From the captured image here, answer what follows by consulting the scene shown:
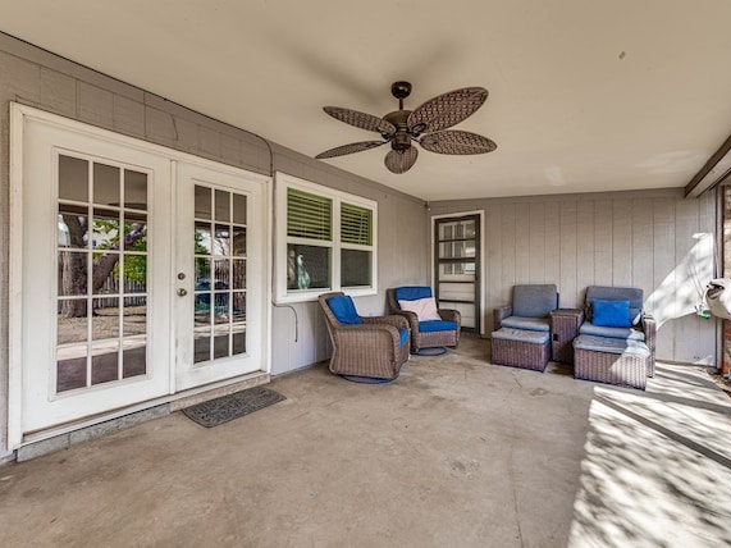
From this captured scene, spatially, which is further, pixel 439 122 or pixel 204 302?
pixel 204 302

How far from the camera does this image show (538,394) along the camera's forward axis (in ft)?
11.0

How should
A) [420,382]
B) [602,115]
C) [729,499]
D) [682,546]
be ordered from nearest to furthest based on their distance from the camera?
1. [682,546]
2. [729,499]
3. [602,115]
4. [420,382]

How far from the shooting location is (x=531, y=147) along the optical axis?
361 centimetres

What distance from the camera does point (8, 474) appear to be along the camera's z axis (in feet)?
6.36

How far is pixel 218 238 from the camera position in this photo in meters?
3.17

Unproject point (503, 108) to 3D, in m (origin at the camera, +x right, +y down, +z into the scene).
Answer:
(1.07, -1.29, 2.76)

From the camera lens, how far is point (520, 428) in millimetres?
2642

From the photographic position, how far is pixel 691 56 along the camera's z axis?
2077 mm

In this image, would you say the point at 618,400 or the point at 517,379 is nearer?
the point at 618,400

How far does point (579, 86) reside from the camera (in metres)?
2.43

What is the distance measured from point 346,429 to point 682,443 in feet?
7.51

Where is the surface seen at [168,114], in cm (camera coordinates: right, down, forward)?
(-158, -127, 278)

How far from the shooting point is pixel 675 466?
2.13 metres

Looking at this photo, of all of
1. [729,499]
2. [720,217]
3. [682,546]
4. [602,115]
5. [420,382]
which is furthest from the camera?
[720,217]

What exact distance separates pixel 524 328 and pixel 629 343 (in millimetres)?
1122

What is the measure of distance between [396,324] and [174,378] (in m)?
2.37

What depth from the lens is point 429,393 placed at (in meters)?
3.33

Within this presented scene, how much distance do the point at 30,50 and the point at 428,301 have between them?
4.64 m

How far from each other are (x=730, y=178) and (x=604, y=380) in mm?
2806

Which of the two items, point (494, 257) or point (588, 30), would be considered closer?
point (588, 30)

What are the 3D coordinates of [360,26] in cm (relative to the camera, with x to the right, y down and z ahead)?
(-3, -131, 187)

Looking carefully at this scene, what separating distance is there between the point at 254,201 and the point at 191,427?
6.76ft
